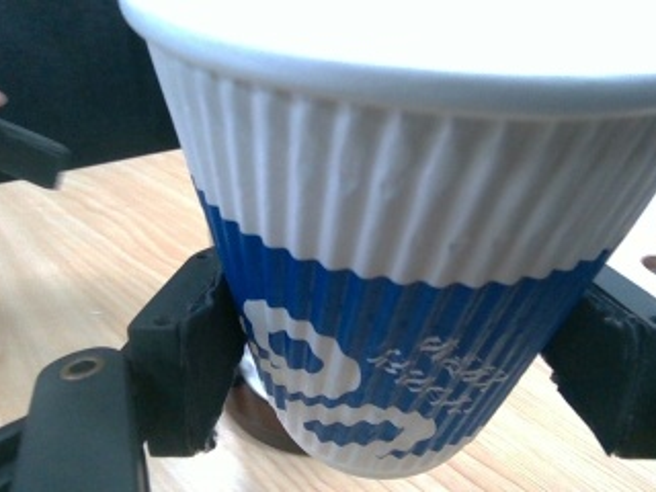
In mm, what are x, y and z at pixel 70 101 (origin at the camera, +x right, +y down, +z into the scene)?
(-640, -361, 1136)

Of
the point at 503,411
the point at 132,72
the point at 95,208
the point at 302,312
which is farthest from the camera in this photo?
the point at 132,72

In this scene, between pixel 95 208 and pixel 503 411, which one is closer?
pixel 503 411

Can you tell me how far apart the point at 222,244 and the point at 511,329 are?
42 millimetres

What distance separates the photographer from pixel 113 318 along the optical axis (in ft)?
0.947

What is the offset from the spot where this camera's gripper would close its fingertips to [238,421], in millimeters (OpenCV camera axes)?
(-57, 78, 103)

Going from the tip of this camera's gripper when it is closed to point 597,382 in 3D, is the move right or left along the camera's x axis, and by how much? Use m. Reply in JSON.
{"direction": "right", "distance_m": 0.032}

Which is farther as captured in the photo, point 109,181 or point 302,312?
point 109,181

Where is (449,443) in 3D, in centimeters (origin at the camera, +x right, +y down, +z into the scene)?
(2.2, 3.6, 8.1)

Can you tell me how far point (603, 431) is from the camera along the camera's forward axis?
0.072m

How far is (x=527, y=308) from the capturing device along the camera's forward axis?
57 millimetres

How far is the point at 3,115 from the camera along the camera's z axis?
1.053 m

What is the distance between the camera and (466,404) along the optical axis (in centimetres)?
7.1

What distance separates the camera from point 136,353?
68mm

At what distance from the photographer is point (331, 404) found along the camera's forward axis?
0.238 feet

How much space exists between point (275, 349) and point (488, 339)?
0.106ft

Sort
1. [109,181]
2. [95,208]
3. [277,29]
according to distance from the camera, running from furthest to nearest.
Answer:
[109,181] → [95,208] → [277,29]

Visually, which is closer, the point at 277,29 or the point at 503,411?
the point at 277,29

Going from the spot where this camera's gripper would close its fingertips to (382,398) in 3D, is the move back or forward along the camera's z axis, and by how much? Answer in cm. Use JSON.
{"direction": "back", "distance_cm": 4.3}

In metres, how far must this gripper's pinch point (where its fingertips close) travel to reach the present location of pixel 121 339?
0.217

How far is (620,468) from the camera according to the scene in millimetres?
199

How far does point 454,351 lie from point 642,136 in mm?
35

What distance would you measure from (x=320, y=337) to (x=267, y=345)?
0.013 metres

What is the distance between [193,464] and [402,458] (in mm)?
150

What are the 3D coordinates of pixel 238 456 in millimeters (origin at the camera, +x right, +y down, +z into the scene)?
(-40, 95, 204)

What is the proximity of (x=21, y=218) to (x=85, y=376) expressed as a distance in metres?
0.425

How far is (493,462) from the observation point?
0.202 meters
